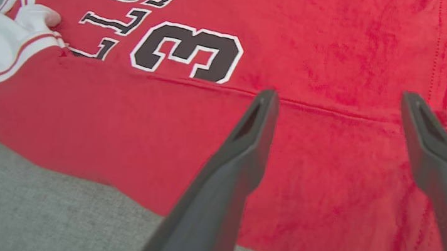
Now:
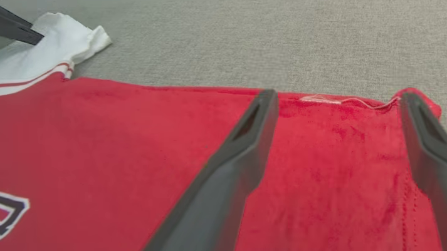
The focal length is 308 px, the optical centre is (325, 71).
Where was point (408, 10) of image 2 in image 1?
out of view
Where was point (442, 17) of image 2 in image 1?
out of view
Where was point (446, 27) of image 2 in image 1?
out of view
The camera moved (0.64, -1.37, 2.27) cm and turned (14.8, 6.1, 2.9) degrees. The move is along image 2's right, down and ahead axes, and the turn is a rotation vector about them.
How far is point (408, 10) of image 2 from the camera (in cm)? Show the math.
In image 1: out of view, so can't triangulate
Depth by eye ≈ 28.7 cm
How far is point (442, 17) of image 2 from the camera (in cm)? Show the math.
In image 1: out of view, so can't triangulate
Depth by eye ≈ 27.2 cm
